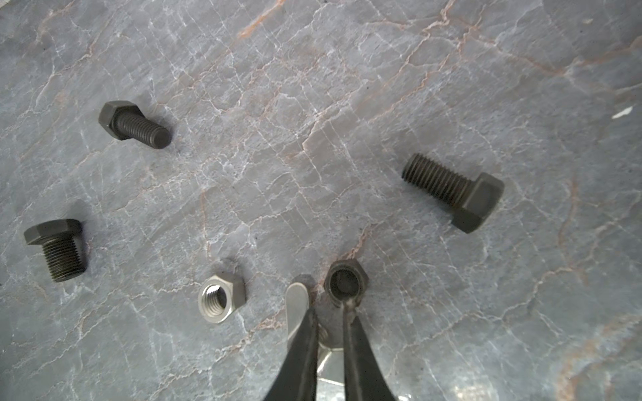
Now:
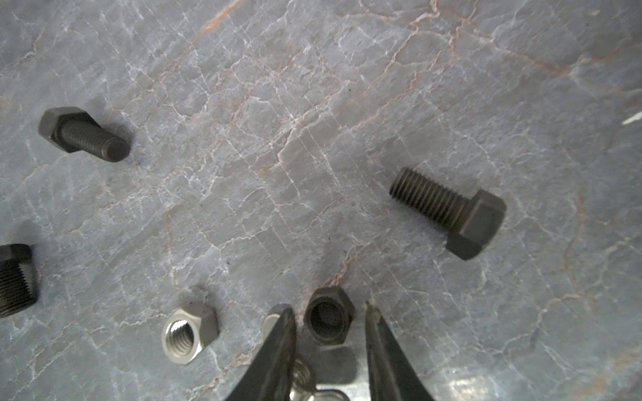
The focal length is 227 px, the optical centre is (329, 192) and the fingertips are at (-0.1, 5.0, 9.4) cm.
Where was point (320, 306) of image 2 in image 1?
[338, 274]
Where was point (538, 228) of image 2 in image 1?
[535, 209]
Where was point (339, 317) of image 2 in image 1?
[355, 284]
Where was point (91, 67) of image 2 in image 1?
[139, 67]
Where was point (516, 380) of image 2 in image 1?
[513, 344]
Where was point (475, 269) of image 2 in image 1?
[478, 245]
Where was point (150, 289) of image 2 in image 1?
[186, 260]
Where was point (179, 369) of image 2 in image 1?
[210, 332]
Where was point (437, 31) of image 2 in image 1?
[446, 37]
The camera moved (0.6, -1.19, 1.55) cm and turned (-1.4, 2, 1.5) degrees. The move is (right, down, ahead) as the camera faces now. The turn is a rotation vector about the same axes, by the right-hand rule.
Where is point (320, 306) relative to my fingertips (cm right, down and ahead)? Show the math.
Match in image 1: (338, 274)
Lens distortion: small
Without the rotation = (338, 274) rotated by (1.4, -2, -1.5) degrees = (332, 268)
Disparity in y = 268 - 306 = -38 px
Pixels from centre = 268 - 192 = 76 px
Depth = (focal length * move down - pixels from centre * move ahead) / disparity = (227 * (-1.19) - 76 * 1.55) / (-38) = (-270.13 - 117.8) / (-38) = -387.93 / (-38) = 10.2 cm
Right of the camera ≈ -0.4 cm
Down from the camera ≈ 4.8 cm
From the fingertips = (right, down, depth) - fingertips = (-0.4, 4.8, 10.2) - (-0.1, 5.0, 9.4) = (-0.3, -0.2, 0.8) cm
Is that point where the fingertips would close? maybe
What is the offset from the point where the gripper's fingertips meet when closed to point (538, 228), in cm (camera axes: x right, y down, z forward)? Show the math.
Match in image 1: (535, 209)
Lens distortion: small
Without the rotation = (535, 209) rotated by (1.4, -2, -1.5) degrees = (521, 198)
Disparity in y = 198 - 228 = -30 px
Pixels from centre = 198 - 192 = 6 px
Depth = (focal length * move down - pixels from centre * move ahead) / disparity = (227 * (-1.19) - 6 * 1.55) / (-30) = (-270.13 - 9.3) / (-30) = -279.43 / (-30) = 9.3 cm
Right of the camera = (x - centre x) * depth / focal length = (538 - 329) * 9.3 / 227 = 8.6 cm
Down from the camera = (y - centre y) * depth / focal length = (228 - 192) * 9.3 / 227 = 1.5 cm
From the fingertips = (right, down, depth) - fingertips = (8.6, 1.5, 9.3) - (-0.1, 5.0, 9.4) = (8.7, -3.5, -0.1) cm
Is that point where the fingertips would close? no
